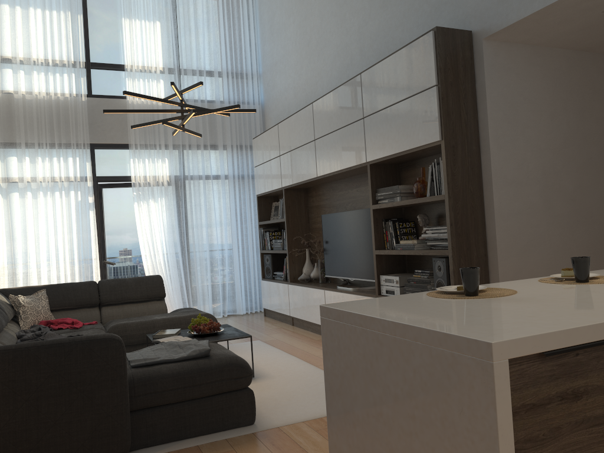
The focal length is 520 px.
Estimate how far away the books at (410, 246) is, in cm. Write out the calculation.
Edge pixels: (395, 247), (428, 245)
Real size: about 27.0 cm
Apparent size = sqrt((428 - 395)^2 + (247 - 245)^2) = 33 px
Distance from the camera = focal length * real size / apparent size = 520 * 27.0 / 33 = 425.5 cm
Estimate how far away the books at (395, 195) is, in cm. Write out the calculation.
Edge pixels: (375, 197), (413, 190)
Real size: about 32.9 cm
Apparent size = sqrt((413 - 375)^2 + (197 - 190)^2) = 39 px
Distance from the camera = focal length * real size / apparent size = 520 * 32.9 / 39 = 438.7 cm
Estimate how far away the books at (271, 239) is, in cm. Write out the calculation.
Edge pixels: (272, 231), (272, 250)
Real size: about 26.0 cm
Apparent size = 250 - 231 = 19 px
Distance from the camera = focal length * real size / apparent size = 520 * 26.0 / 19 = 711.6 cm
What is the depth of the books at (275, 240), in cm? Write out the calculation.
Edge pixels: (274, 231), (274, 250)
Real size: about 25.7 cm
Apparent size = 250 - 231 = 19 px
Distance from the camera = focal length * real size / apparent size = 520 * 25.7 / 19 = 703.4 cm
